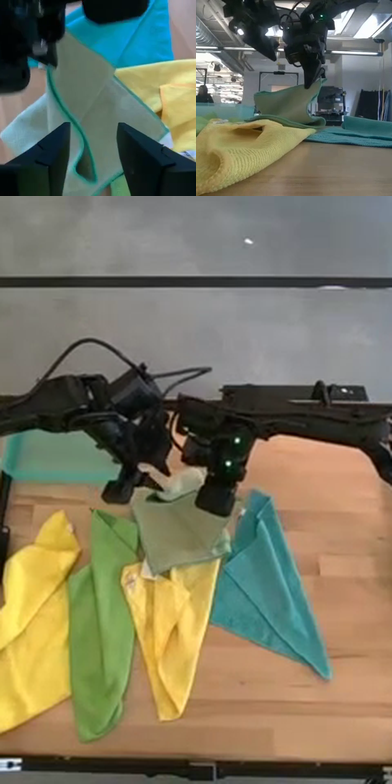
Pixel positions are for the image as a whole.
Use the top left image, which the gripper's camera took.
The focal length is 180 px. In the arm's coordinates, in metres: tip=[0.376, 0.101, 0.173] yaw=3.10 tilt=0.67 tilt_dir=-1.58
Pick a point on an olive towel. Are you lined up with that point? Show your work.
Olive towel: at (107, 116)
Where the gripper would land if lowered straight down: (88, 147)
Gap right in the picture ≈ 0.031 m
Gap up in the picture ≈ 0.047 m
Picture right, in the arm's axes = (cos(yaw), sin(yaw)) = (cos(3.10), sin(3.10)) = (-0.999, 0.042)
Picture up, in the arm's axes = (-sin(yaw), cos(yaw)) = (-0.042, -0.999)
Move = gap right × picture right + gap up × picture up = 0.031 × (-0.999, 0.042) + 0.047 × (-0.042, -0.999) = (-0.033, -0.046) m
New position = tip + move = (0.376, 0.101) + (-0.033, -0.046) = (0.343, 0.055) m
Length of the move = √((-0.033)² + (-0.046)²) = 0.057 m
Lined up (within 0.02 m)? 0.057 ≥ 0.02, so no
